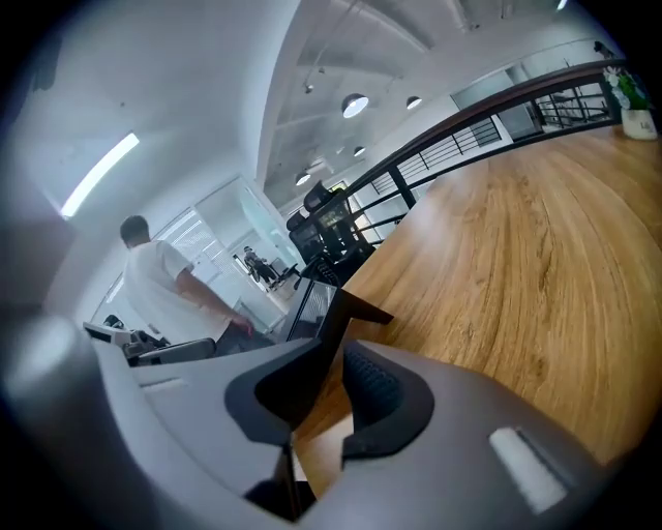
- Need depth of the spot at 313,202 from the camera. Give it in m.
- ~1.305 m
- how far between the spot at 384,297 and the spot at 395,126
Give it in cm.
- ~598.0 cm
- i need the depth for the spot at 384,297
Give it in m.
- ~0.251 m
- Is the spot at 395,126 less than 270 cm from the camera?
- no
